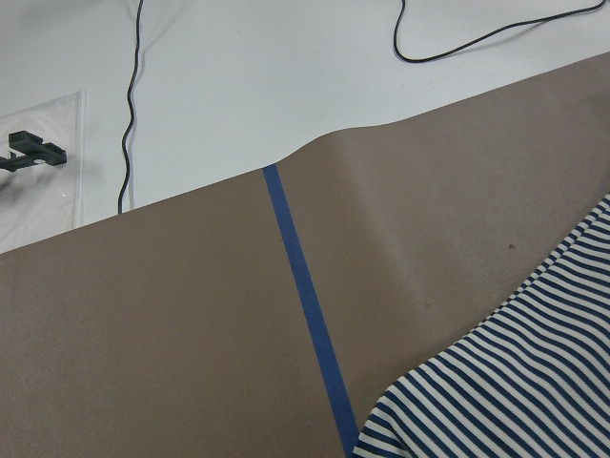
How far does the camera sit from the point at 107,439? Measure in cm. 24.0 centimetres
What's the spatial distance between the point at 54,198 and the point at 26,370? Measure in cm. 26.6 centimetres
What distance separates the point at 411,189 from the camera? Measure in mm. 286 millimetres
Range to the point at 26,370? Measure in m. 0.270 metres
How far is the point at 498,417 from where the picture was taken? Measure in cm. 20.4 centimetres
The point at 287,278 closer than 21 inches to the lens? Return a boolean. True
